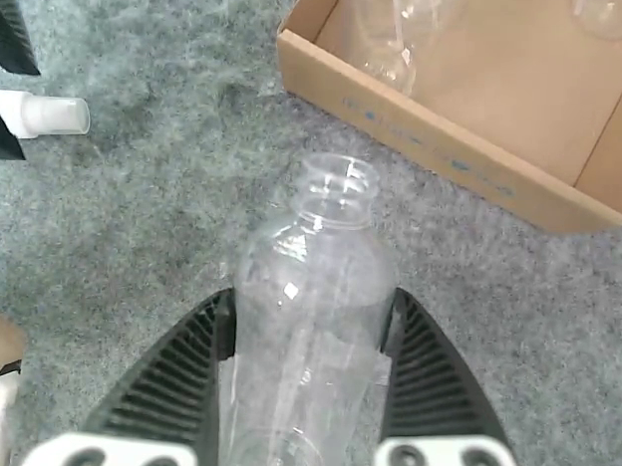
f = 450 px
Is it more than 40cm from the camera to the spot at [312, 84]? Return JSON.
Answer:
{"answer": false}
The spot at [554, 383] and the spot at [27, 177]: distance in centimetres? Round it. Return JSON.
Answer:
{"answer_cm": 28}
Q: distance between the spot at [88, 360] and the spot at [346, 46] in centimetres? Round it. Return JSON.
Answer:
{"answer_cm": 20}
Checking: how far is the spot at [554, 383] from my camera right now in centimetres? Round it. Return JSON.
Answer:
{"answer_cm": 22}
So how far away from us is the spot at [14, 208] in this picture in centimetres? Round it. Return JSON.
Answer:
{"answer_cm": 23}
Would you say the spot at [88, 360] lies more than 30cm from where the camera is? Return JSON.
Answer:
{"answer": false}
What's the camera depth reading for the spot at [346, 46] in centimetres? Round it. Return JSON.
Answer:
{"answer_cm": 23}
